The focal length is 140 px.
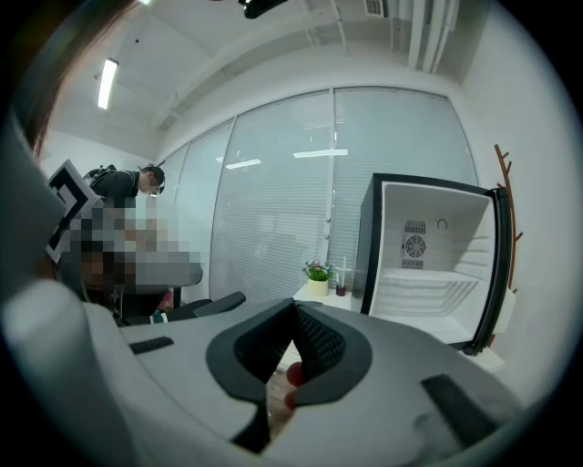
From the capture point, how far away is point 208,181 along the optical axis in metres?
1.350

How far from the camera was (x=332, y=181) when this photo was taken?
2.748 feet

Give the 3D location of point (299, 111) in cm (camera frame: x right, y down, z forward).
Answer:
(5.4, -102.5, 97.7)

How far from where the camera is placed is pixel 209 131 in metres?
1.490

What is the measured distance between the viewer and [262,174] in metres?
1.056

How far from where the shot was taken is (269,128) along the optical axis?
108.0cm

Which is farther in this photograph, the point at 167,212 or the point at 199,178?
the point at 167,212

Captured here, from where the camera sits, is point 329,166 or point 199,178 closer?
point 329,166

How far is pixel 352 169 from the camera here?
2.605 feet

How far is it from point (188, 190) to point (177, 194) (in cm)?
37.4

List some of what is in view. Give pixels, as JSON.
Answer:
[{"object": "fridge", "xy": [432, 259]}]

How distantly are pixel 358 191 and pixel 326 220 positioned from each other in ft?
0.878

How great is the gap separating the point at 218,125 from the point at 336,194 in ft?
5.919

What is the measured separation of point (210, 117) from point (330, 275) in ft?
8.262

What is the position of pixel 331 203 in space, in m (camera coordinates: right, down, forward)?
(0.237, -0.162, 0.830)

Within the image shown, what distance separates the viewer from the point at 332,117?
0.862m

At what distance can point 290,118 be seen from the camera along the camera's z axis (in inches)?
39.53

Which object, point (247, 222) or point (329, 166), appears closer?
point (329, 166)
